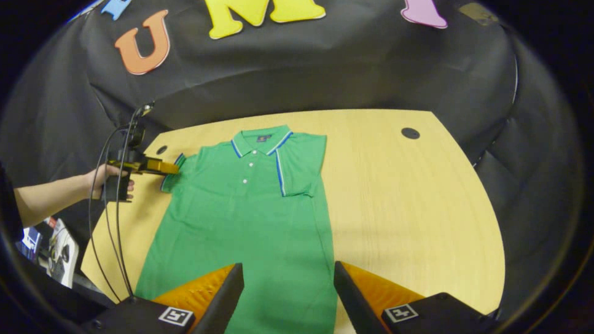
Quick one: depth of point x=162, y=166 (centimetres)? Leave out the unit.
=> 40.6
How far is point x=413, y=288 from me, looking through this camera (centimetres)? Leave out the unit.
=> 19.9
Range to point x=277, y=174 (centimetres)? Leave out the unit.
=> 42.6
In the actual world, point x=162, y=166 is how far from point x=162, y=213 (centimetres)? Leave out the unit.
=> 13.4
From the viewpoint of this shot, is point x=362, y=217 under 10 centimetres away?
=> nope
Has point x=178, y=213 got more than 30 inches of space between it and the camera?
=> nope
